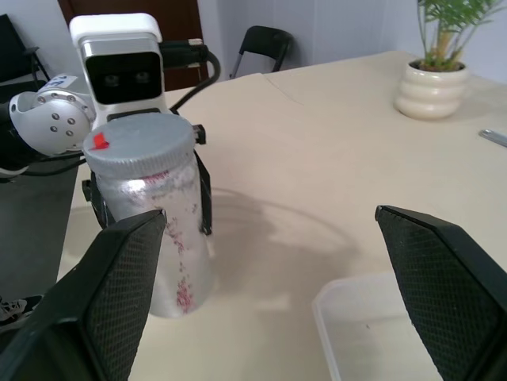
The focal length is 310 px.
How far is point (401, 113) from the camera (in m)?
0.53
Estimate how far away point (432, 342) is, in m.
0.07
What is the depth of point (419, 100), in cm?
49.9
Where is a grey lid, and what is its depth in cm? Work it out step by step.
Pixel: (148, 143)
Edge pixels: (85, 157), (193, 133)
Size in pixels = sqrt((193 - 85)**2 + (157 - 133)**2) = 111 px
Actual size ~ 4.8 cm
Depth = focal length * actual size / size in pixels = 310 * 4.8 / 111 = 13.4 cm
